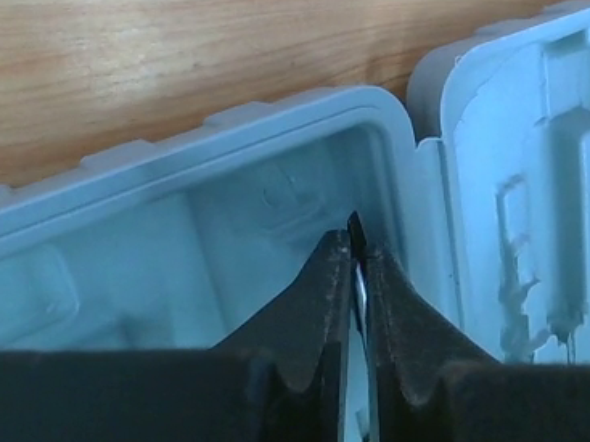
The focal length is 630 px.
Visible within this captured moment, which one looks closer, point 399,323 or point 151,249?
point 399,323

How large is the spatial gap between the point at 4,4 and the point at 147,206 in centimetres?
4.7

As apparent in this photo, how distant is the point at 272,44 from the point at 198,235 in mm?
46

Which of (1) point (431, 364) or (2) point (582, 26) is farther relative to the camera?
(2) point (582, 26)

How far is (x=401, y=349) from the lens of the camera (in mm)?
82

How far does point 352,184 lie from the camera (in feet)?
0.48

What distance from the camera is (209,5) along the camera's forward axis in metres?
0.13

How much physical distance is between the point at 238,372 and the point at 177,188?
90mm

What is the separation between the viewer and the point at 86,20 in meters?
0.12

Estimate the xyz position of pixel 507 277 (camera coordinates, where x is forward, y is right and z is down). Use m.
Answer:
(0.189, 0.065, 0.017)

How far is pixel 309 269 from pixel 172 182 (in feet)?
0.10

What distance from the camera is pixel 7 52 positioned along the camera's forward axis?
11.9cm

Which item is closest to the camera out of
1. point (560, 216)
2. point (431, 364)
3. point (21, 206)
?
point (431, 364)

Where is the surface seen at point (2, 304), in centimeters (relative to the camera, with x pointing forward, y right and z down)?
(13.0, -5.7, 1.6)

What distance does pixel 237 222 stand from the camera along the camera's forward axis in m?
0.14

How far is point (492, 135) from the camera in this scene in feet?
0.57

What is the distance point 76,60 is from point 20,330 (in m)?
0.06

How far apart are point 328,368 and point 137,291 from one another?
0.236 ft

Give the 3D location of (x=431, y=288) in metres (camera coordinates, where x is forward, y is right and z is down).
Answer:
(0.153, 0.034, 0.016)

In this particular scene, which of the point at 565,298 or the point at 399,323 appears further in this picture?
the point at 565,298

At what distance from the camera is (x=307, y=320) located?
0.307 feet

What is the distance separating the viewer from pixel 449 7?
0.532 ft

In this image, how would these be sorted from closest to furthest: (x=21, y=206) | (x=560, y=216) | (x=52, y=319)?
(x=21, y=206) < (x=52, y=319) < (x=560, y=216)
